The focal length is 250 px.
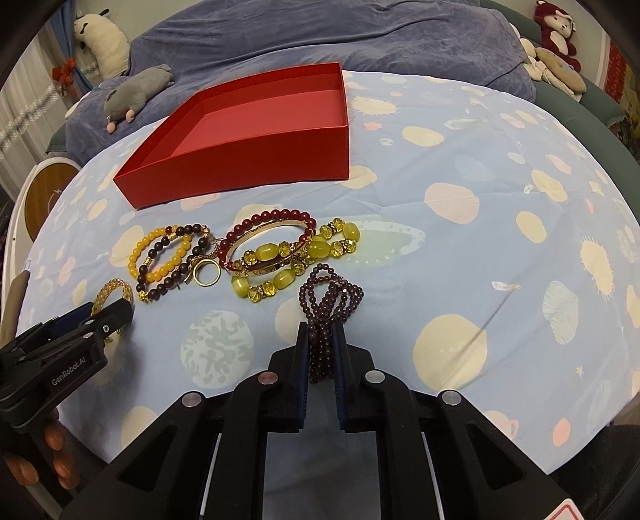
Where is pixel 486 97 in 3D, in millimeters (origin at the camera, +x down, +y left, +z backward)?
(-319, -305, -298)

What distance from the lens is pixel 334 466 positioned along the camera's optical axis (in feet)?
0.309

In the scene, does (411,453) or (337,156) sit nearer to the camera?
(411,453)

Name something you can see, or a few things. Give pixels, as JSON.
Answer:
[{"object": "red box", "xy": [256, 132]}, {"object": "purple bead strand", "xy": [326, 316]}]

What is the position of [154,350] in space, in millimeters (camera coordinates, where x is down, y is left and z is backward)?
(56, 115, -137)

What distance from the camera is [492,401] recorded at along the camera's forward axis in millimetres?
97

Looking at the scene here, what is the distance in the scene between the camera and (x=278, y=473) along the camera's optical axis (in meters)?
0.094

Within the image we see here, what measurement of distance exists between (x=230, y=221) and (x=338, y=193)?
0.287 feet

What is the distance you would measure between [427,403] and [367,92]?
1.259ft

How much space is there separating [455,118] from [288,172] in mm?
242

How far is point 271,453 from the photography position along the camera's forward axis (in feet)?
0.329

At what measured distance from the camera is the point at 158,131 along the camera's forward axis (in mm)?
235

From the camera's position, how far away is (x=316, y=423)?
108 millimetres

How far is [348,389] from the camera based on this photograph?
71 millimetres

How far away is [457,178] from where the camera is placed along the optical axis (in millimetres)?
183

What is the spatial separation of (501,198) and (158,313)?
0.291m

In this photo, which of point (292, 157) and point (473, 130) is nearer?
point (292, 157)

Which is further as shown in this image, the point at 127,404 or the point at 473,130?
the point at 473,130
